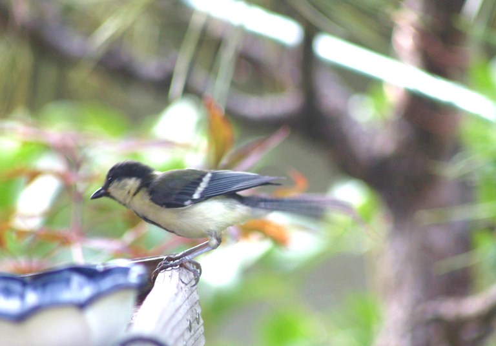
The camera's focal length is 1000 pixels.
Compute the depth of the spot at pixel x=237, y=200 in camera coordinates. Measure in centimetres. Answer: 55.0 centimetres
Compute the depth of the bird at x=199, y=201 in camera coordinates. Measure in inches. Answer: 20.8 inches
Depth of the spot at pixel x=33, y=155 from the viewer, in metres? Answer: 0.721 metres
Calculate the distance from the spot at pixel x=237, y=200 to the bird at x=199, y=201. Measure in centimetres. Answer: 2.9 centimetres
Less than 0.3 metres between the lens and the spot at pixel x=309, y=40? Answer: no
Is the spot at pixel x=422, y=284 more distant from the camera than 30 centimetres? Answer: yes
